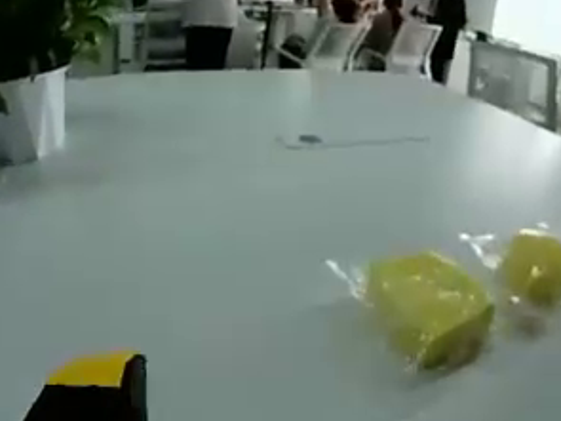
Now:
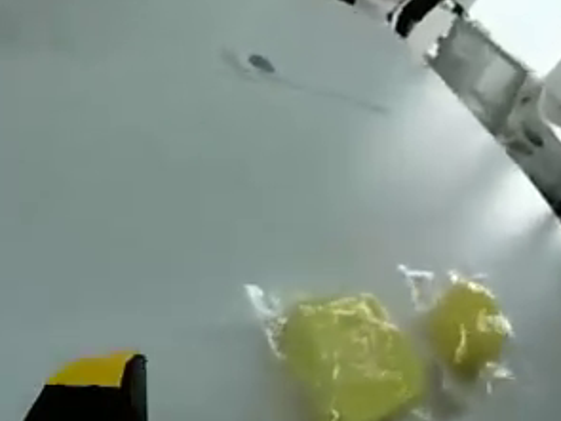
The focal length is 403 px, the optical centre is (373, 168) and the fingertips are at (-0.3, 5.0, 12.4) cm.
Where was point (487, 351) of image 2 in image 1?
[559, 277]
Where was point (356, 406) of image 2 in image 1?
[433, 317]
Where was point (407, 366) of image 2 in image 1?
[474, 287]
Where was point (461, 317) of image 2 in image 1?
[528, 259]
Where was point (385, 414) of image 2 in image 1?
[460, 321]
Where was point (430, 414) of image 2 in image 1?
[519, 336]
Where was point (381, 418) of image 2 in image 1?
[458, 324]
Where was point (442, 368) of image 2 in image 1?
[521, 301]
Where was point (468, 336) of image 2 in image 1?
[539, 270]
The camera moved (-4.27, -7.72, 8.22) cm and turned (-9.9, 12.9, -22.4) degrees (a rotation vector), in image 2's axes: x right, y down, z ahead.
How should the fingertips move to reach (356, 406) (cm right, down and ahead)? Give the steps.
In image 1: (433, 317)
Lens distortion: too large to triangulate
Depth by eye ≈ 19.9 cm
Right of the camera ≈ -0.9 cm
Down from the camera ≈ 13.4 cm
From the fingertips = (right, down, depth) - fingertips = (-0.9, 13.4, 19.9) - (-0.3, 5.0, 12.4) = (-0.6, 8.4, 7.5) cm
Between the fingers? no
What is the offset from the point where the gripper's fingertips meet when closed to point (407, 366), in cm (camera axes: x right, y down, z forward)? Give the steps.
In image 1: (474, 287)
Lens distortion: large, but it mostly cancels out here
With the camera's turn undone = (474, 287) rotated by (9.9, -12.9, 22.4) degrees = (345, 225)
Shift in y = 225 - 366 = -141 px
Pixels from centre = 225 - 168 = 57 px
Depth = (focal length · move down - pixels from centre · move ahead) / shift = (403 · (-7.72) - 57 · 8.22) / (-141) = (-3111.16 - 468.54) / (-141) = -3579.7 / (-141) = 25.4 cm
Right of the camera ≈ 2.4 cm
Down from the camera ≈ 13.6 cm
From the fingertips = (right, down, depth) - fingertips = (2.4, 13.6, 25.4) - (-0.3, 5.0, 12.4) = (2.7, 8.6, 13.0) cm
Between the fingers? no
